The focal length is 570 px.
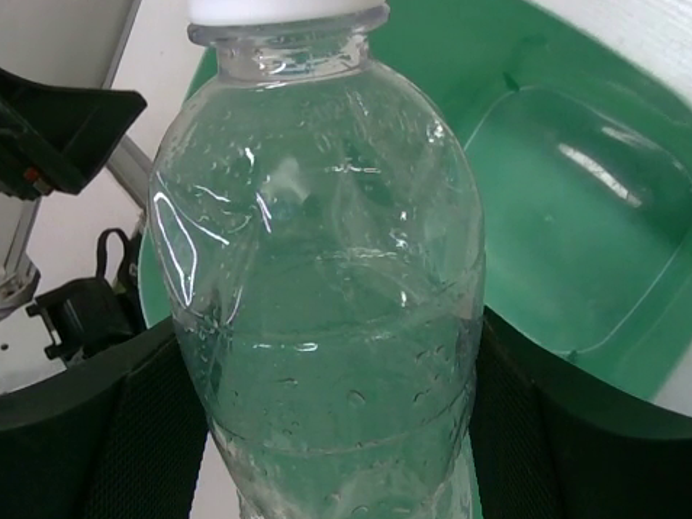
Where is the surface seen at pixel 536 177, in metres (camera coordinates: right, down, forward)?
(0.140, -0.060, 0.410)

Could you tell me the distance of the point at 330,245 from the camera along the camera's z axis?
9.8 centimetres

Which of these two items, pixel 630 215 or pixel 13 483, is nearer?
pixel 13 483

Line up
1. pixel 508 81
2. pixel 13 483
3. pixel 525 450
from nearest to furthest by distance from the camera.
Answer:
pixel 13 483, pixel 525 450, pixel 508 81

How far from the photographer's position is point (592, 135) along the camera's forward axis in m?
0.38

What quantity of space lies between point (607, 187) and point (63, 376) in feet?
1.23

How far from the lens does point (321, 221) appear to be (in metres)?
0.10

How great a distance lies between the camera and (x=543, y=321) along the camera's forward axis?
42.2 cm

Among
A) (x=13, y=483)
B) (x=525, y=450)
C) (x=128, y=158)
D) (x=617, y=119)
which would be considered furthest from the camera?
(x=128, y=158)

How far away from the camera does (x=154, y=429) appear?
0.10m

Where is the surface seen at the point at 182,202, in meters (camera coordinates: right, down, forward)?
(-0.028, -0.010, 0.097)

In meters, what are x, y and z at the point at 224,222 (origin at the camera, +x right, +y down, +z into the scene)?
(-0.021, -0.006, 0.097)

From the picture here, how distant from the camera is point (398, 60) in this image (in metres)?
0.29

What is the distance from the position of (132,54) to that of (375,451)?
68.0cm

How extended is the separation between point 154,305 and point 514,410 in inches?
8.21

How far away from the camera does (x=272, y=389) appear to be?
0.333 ft

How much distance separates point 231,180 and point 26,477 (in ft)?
0.17

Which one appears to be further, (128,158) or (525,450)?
(128,158)

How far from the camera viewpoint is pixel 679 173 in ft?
1.17

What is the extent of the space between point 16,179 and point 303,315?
0.32 meters

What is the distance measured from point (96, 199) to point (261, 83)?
28.37 inches

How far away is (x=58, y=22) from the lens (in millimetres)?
699

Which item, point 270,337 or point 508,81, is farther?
point 508,81
